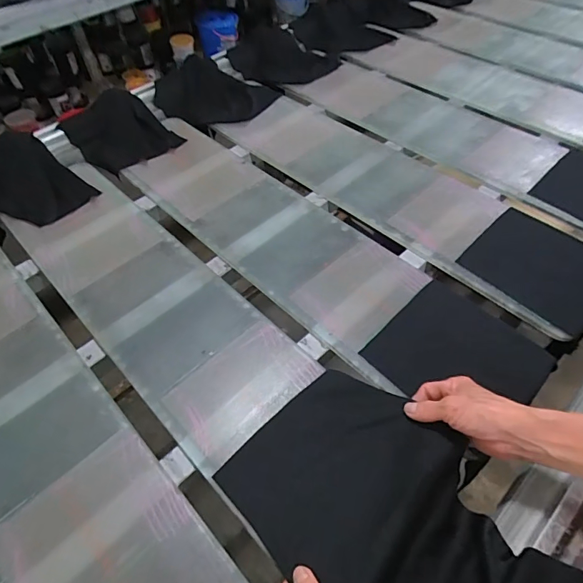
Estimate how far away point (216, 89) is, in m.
0.93
